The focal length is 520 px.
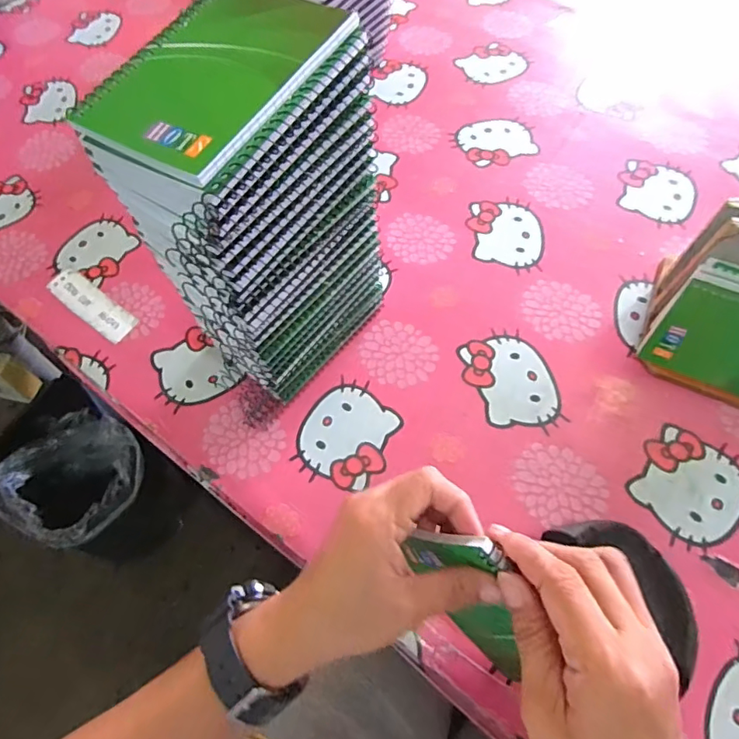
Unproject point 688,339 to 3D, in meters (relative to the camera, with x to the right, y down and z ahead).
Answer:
(0.248, -0.026, 0.429)

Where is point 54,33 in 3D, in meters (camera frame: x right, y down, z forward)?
(-0.442, -0.472, 0.654)

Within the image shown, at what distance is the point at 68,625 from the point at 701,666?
1253mm

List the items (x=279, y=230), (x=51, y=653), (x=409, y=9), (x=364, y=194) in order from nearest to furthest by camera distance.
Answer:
(x=279, y=230), (x=364, y=194), (x=409, y=9), (x=51, y=653)

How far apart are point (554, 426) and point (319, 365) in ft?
0.644

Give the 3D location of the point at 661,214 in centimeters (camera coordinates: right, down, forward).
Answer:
(28.7, -15.6, 53.2)

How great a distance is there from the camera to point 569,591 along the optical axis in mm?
236

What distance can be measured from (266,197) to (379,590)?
20.0cm

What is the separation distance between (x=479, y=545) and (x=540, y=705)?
65 mm

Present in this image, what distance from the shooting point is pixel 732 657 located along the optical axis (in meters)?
0.370

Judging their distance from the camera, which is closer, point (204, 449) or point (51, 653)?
point (204, 449)

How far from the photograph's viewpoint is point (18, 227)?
511mm

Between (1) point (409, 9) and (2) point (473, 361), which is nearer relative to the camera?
(2) point (473, 361)

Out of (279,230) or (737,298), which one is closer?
(279,230)

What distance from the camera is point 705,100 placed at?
1.984 ft

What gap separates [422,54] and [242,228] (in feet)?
1.745

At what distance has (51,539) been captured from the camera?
2.781 feet

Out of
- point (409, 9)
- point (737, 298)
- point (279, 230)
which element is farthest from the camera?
point (409, 9)

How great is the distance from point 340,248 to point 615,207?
1.088 ft

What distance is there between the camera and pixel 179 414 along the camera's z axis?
427 mm

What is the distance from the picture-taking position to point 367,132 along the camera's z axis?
11.76 inches

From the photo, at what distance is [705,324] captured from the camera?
1.370 ft

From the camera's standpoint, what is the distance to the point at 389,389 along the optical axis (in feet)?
1.453
